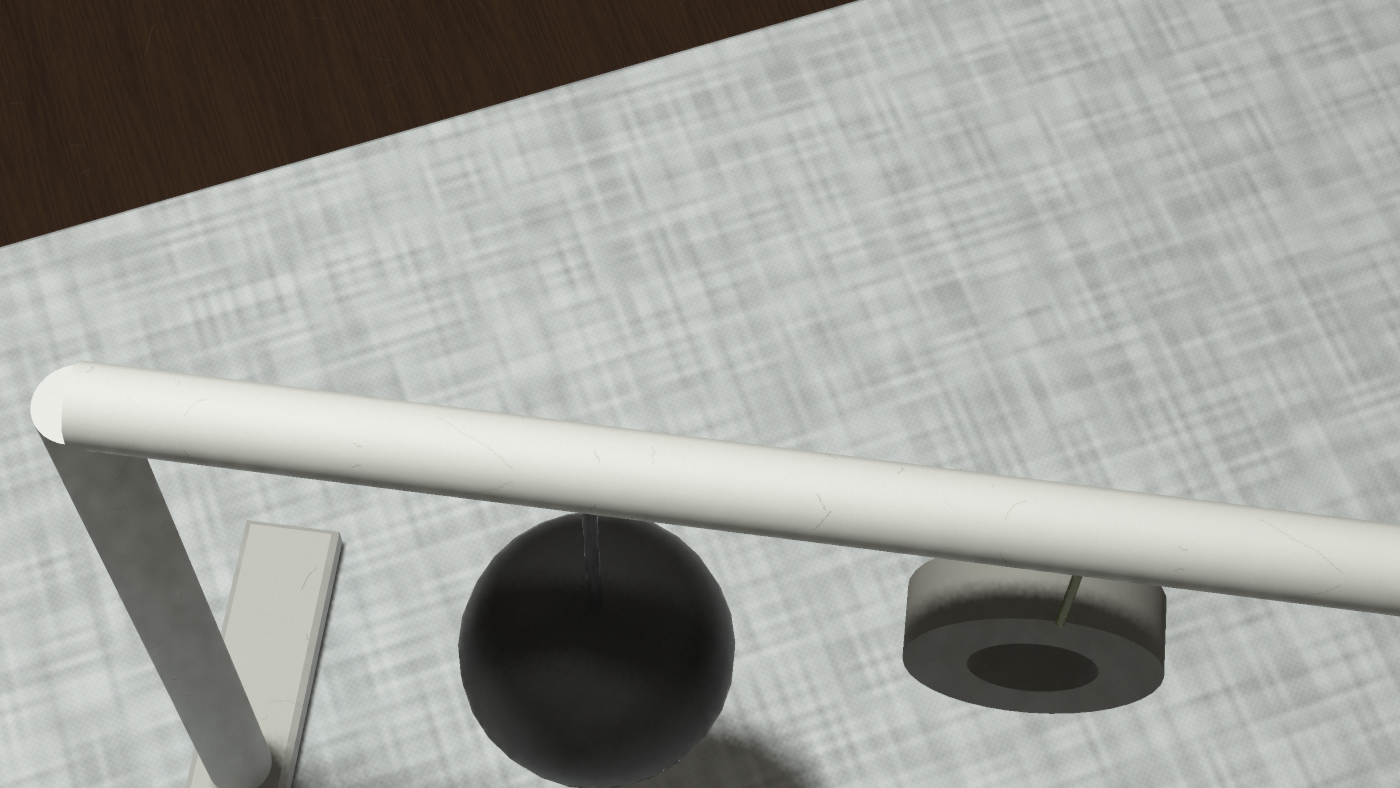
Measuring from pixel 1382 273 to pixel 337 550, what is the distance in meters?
0.363

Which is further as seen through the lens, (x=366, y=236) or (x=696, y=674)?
(x=366, y=236)

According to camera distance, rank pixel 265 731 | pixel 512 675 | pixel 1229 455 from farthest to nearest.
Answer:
pixel 1229 455 → pixel 265 731 → pixel 512 675

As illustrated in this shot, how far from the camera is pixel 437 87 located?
1.863 m

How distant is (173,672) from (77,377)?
0.499 feet

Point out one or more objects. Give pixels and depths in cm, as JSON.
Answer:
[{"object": "ball", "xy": [601, 664], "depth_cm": 63.4}]

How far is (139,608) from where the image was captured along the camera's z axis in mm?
653

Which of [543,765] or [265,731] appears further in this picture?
[265,731]

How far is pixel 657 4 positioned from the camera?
1897mm

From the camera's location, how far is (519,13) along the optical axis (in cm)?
189.2

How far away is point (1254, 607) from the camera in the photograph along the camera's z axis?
0.831 meters

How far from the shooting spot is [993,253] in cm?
88.8

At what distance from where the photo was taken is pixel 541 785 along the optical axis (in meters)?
0.802

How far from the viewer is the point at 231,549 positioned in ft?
2.742

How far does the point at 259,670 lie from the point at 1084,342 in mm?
292

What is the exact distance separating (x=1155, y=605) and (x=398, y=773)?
0.277 m

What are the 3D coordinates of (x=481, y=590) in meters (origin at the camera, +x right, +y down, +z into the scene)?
(-0.055, 0.049, 0.656)

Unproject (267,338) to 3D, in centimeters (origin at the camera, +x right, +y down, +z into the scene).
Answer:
(-14.4, -1.9, 87.0)
